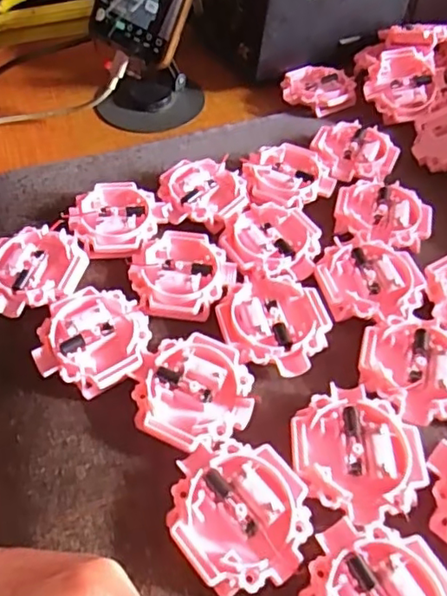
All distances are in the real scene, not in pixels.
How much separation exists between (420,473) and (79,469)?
5.52 inches

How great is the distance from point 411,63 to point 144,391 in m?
0.30

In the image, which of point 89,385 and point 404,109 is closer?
point 89,385

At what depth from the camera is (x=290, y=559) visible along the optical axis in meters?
0.24

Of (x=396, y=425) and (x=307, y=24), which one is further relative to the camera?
(x=307, y=24)

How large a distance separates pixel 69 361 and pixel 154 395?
43mm

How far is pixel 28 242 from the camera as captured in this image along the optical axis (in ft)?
1.03

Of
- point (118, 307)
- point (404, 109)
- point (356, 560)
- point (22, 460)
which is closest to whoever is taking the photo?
point (356, 560)

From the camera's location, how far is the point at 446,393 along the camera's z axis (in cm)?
27.8

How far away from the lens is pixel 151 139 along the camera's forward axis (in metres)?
0.40

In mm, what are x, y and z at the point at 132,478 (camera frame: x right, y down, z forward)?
(-39, 76, 260)

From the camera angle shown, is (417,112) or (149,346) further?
(417,112)

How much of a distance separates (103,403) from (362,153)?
0.23 metres

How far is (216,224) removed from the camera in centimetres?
34.0

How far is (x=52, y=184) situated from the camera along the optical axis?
360 millimetres

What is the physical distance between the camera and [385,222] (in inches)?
13.43

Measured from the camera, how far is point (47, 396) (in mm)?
277

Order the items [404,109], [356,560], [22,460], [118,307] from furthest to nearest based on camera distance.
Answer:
[404,109]
[118,307]
[22,460]
[356,560]

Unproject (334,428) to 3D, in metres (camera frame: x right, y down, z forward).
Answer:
(0.047, 0.055, 0.268)

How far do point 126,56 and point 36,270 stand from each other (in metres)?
0.17

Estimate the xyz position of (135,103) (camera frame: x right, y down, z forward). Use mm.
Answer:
(-66, -146, 422)

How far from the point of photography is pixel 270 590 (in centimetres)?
23.8

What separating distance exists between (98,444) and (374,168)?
0.768ft
